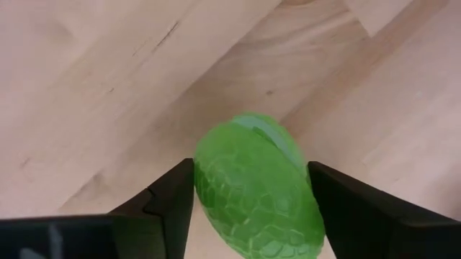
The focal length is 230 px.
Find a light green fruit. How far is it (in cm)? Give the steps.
Location: (255, 191)
Endpoints: (204, 209), (307, 177)
Apparent size = √((307 - 204)² + (209 - 177)²) = 108 px
Actual size ≈ 4.3 cm
Distance = focal length · actual size / apparent size = 230 · 4.3 / 108 = 9.2 cm
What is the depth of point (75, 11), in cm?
11.3
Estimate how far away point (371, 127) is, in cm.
13.3
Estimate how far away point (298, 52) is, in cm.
12.4
